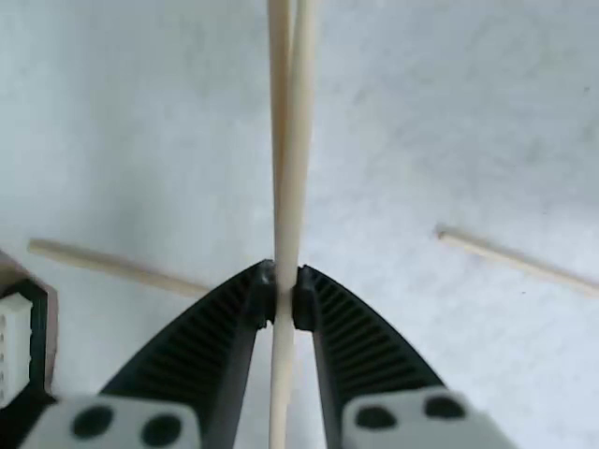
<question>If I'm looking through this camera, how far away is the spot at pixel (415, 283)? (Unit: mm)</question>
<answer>around 222 mm</answer>
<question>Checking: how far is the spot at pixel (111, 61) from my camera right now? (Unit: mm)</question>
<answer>around 199 mm</answer>
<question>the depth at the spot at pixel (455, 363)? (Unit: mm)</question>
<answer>around 232 mm</answer>
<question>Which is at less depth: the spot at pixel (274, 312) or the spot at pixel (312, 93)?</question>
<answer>the spot at pixel (274, 312)</answer>
